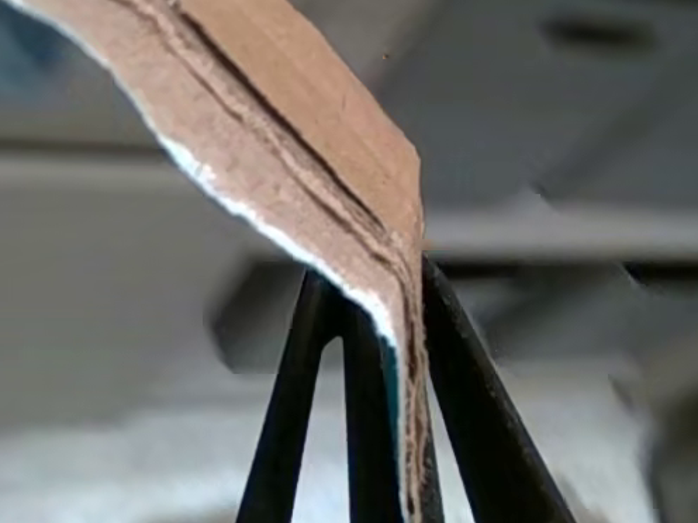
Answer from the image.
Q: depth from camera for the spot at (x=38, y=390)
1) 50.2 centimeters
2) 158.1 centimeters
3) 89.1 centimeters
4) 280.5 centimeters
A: 3
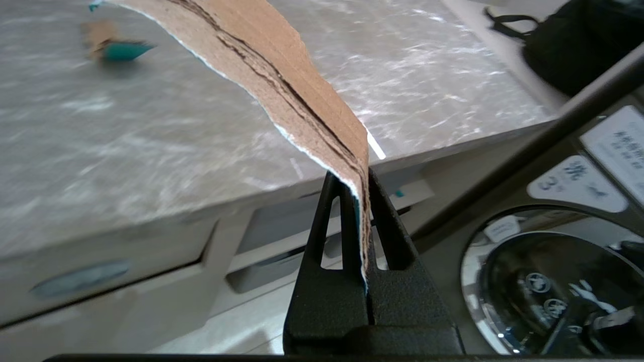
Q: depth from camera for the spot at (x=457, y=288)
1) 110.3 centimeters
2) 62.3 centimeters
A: 1
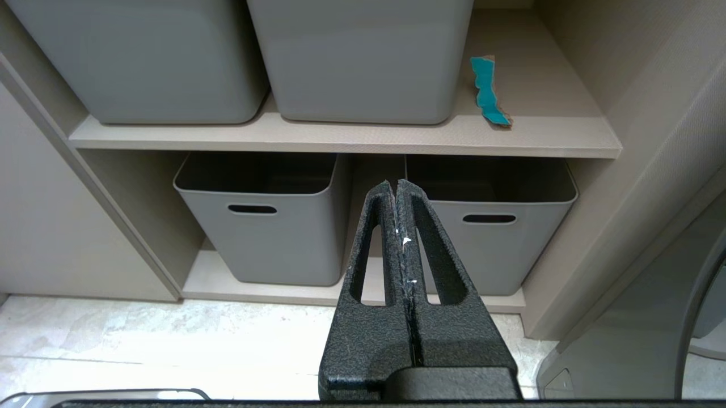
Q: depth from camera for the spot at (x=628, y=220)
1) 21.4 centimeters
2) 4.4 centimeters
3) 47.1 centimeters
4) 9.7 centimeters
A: 3
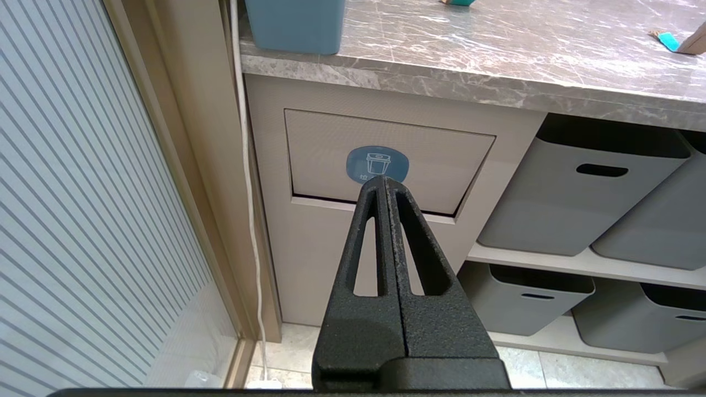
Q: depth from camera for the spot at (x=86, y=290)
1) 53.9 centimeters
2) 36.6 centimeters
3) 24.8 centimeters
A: 2
